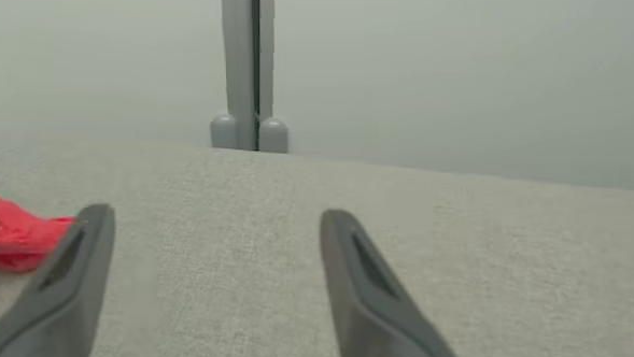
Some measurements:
In this image, the depth of the spot at pixel column 631, row 317 is roughly 28.5 cm.
The camera sees the spot at pixel column 395, row 184 at a depth of 38.7 cm.
The real-world distance between the spot at pixel column 210, row 201 and the spot at pixel column 224, row 338 is approximately 12.2 cm.
